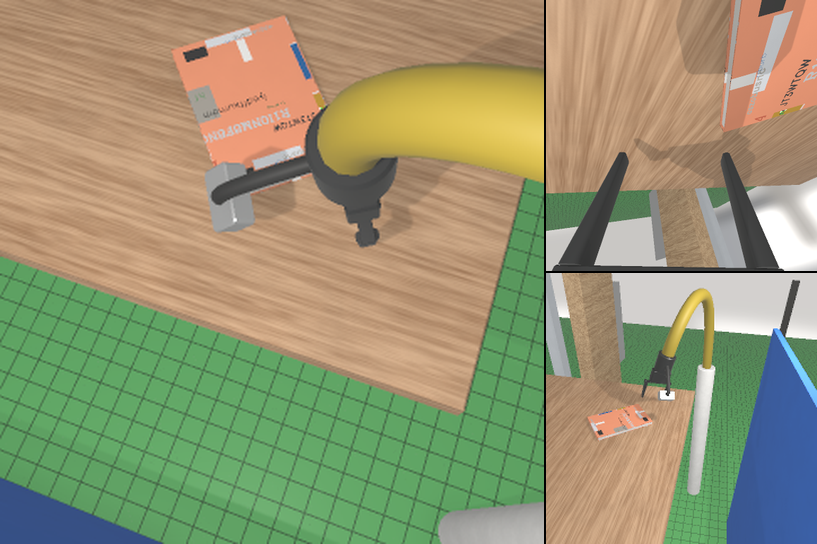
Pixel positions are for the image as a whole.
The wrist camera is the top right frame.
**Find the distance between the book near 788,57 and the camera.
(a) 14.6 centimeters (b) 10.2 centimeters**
b

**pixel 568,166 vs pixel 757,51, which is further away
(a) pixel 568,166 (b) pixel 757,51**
a

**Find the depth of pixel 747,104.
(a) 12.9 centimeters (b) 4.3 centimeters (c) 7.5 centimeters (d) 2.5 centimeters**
a

